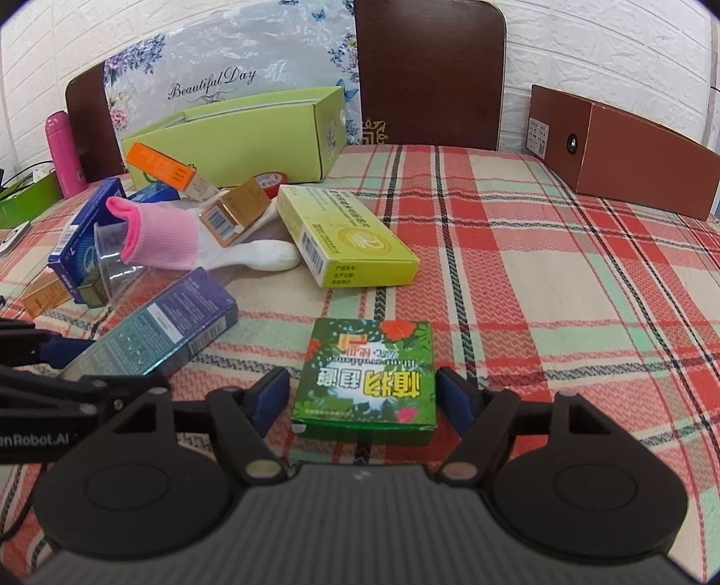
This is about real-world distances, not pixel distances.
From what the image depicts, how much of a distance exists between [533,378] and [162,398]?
0.168m

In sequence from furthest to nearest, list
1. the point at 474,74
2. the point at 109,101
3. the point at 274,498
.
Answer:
1. the point at 109,101
2. the point at 474,74
3. the point at 274,498

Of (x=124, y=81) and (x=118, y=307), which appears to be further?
(x=124, y=81)

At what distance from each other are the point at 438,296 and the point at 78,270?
0.926ft

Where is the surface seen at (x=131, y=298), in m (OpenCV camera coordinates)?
(-0.180, 0.006, 0.218)

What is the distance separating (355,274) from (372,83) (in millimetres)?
359

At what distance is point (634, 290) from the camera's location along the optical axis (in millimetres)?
203

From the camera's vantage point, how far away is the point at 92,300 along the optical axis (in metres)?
0.207

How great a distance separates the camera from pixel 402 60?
0.387 metres

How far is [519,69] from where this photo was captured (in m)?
0.382

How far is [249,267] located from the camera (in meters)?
0.225

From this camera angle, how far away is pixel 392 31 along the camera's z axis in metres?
0.361

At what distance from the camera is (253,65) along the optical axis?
0.403 metres

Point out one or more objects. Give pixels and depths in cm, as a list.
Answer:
- yellow carton (347,238): 21.3 cm
- plaid-clothed counter (563,279): 21.8 cm
- small green box (369,373): 13.0 cm
- brown box (630,162): 27.4 cm

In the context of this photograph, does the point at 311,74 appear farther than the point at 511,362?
Yes

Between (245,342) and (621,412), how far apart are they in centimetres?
21.7

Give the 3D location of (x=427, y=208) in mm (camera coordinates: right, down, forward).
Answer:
(63, -78, 303)

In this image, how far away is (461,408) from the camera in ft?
0.344
